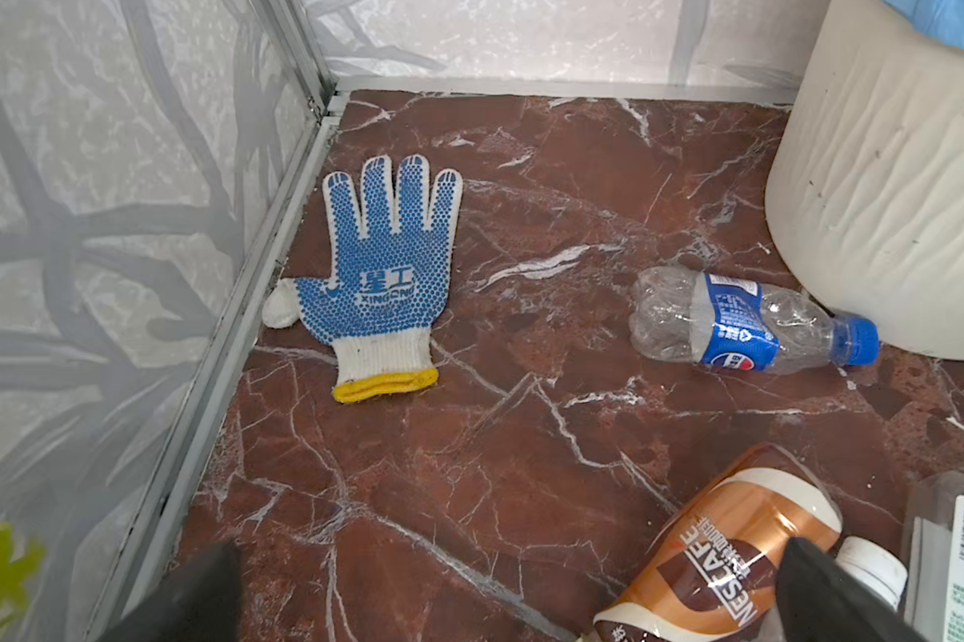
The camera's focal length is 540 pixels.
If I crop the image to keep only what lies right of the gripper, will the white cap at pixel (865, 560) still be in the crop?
Yes.
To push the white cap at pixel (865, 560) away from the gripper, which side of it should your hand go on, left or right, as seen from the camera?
Left.
